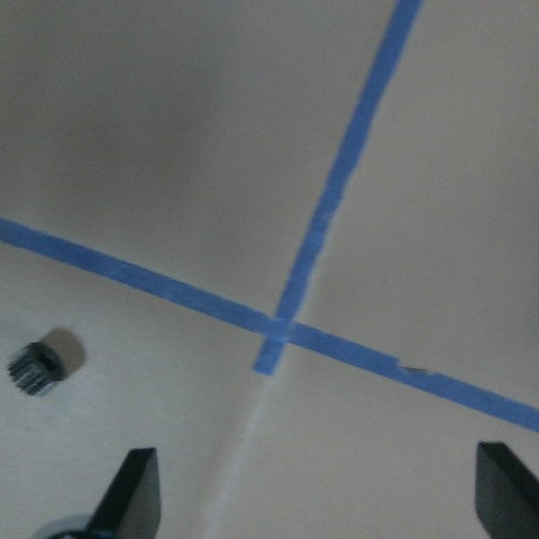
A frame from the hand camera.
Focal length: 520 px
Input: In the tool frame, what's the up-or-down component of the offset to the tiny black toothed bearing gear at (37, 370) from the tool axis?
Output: 0.004 meters up.
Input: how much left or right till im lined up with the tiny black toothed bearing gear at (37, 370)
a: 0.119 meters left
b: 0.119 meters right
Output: a: 0.119 meters left
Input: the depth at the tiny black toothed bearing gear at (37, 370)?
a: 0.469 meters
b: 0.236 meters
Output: b: 0.236 meters
